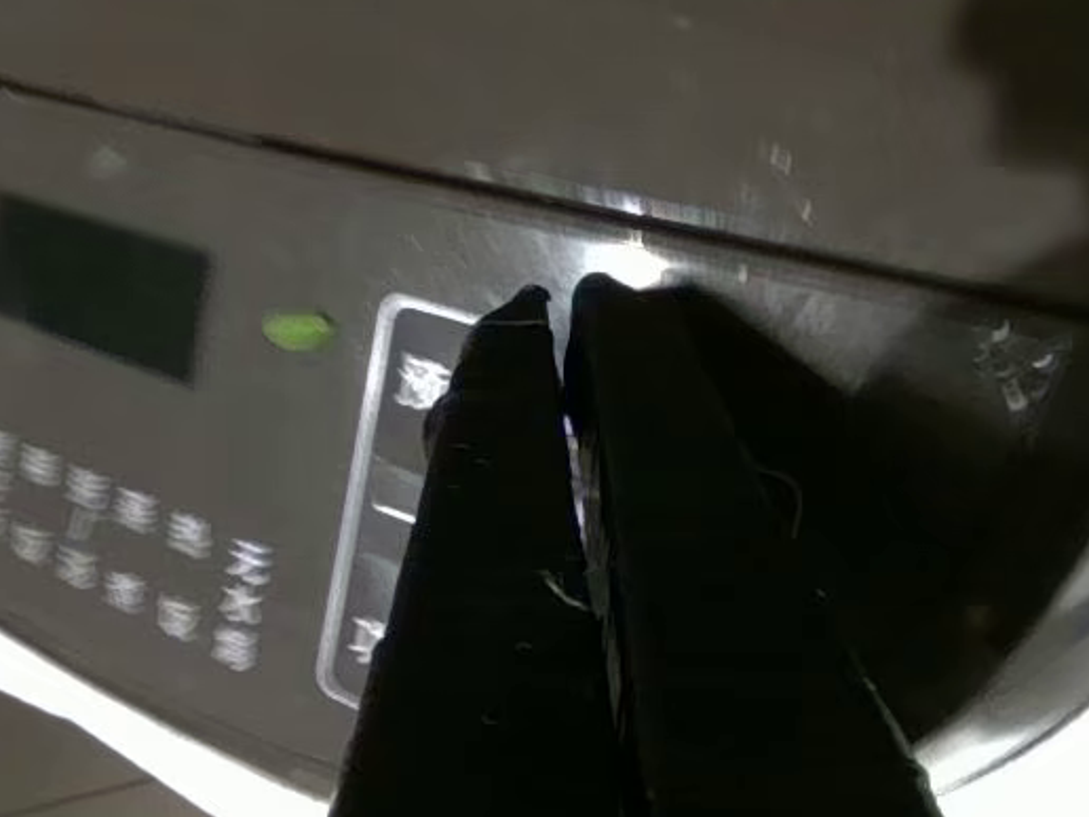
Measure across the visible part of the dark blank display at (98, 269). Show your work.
True size ≈ 1.5 cm
Edge pixels: (77, 342), (111, 225)
Size in pixels = √((111 - 77)² + (342 - 225)²) = 122 px
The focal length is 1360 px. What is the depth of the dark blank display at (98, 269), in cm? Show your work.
Distance from the camera = focal length × true size / size in pixels = 1360 × 1.5 / 122 = 16.7 cm
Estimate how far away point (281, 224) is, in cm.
15.0
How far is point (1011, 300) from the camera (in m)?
0.111
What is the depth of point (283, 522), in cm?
15.1
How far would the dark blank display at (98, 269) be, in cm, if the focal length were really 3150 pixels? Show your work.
Distance from the camera = focal length × true size / size in pixels = 3150 × 1.5 / 122 = 38.7 cm
